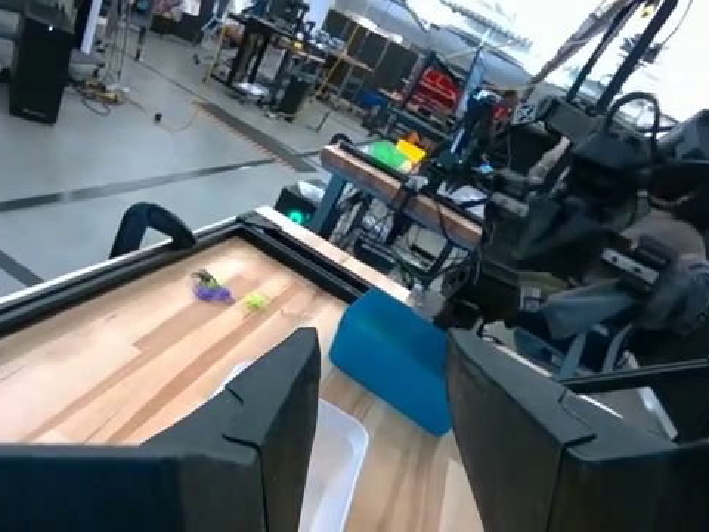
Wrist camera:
front-most of the spot at pixel column 161, row 291, the spot at pixel column 49, row 352 ... The spot at pixel column 49, row 352.
closer one (the spot at pixel column 195, row 377, the spot at pixel column 567, row 395) ... The spot at pixel column 567, row 395.
the spot at pixel column 344, row 144 z-depth ... 1856 millimeters.
the spot at pixel column 210, row 244 depth from viewpoint ... 688 millimeters.
depth reading for the spot at pixel column 102, row 127 ... 3218 millimeters.
